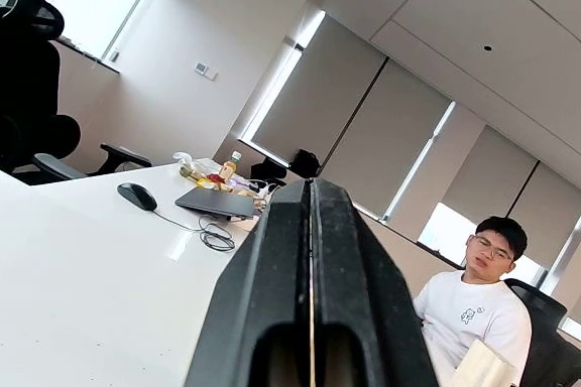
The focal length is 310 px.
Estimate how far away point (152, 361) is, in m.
0.356
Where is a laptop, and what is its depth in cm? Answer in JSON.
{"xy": [209, 202], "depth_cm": 99.7}
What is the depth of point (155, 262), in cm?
54.9
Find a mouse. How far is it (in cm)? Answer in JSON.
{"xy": [135, 192], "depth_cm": 74.6}
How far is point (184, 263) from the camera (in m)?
0.603
